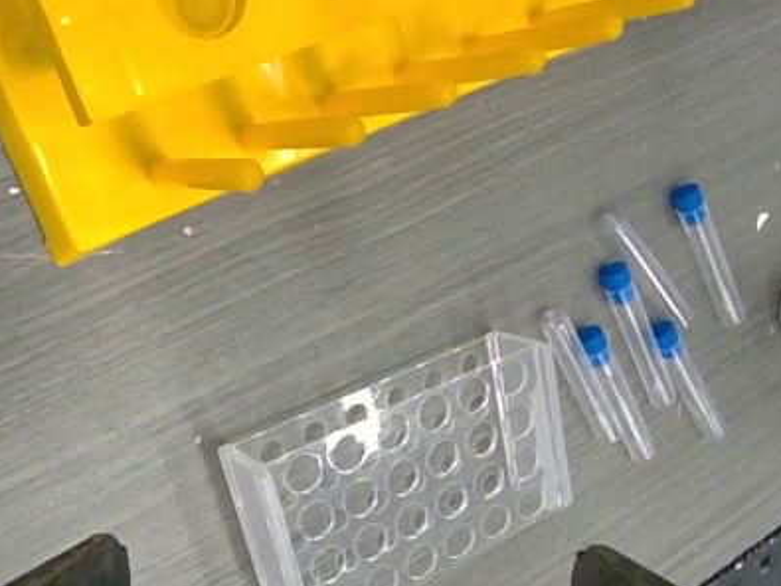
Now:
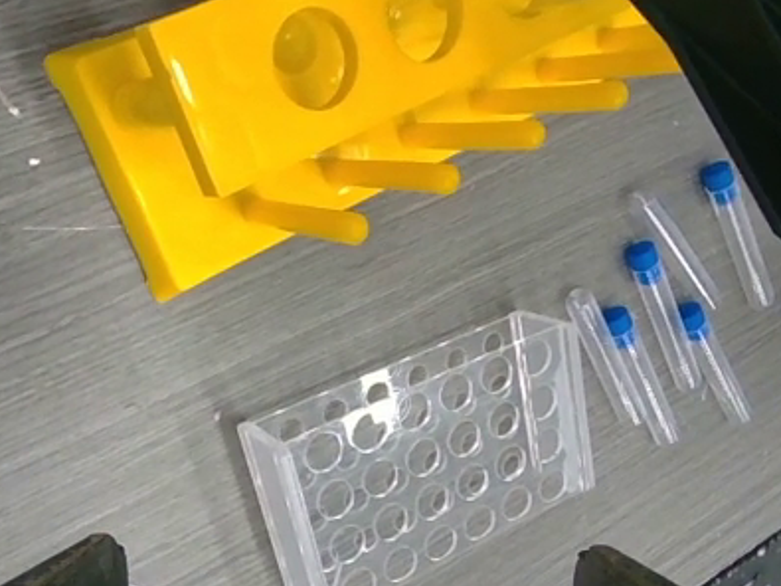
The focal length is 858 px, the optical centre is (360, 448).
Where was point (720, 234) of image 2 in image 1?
[691, 254]
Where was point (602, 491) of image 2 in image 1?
[580, 508]
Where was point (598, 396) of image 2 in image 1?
[574, 415]
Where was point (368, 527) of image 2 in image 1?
[349, 547]
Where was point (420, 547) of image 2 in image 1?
[400, 566]
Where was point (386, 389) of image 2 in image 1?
[365, 410]
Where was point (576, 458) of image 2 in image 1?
[553, 475]
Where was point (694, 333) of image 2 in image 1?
[668, 351]
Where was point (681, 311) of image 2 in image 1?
[654, 330]
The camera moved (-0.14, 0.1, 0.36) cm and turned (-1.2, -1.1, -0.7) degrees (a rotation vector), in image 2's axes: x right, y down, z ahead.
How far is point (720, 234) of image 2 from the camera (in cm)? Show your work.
Match in image 1: (691, 254)
Lens distortion: small
With the camera's turn undone = (691, 254) rotated by (1.2, 1.1, 0.7) degrees = (714, 238)
Shift in x = 714 − 720 = -6 px, too small to triangulate
Depth ≈ 41.0 cm
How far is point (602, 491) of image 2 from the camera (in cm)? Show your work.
Match in image 1: (580, 508)
Lens distortion: small
With the camera's turn undone = (580, 508) rotated by (1.2, 1.1, 0.7) degrees = (597, 493)
Shift in x = 597 − 602 = -5 px, too small to triangulate
Depth ≈ 42.0 cm
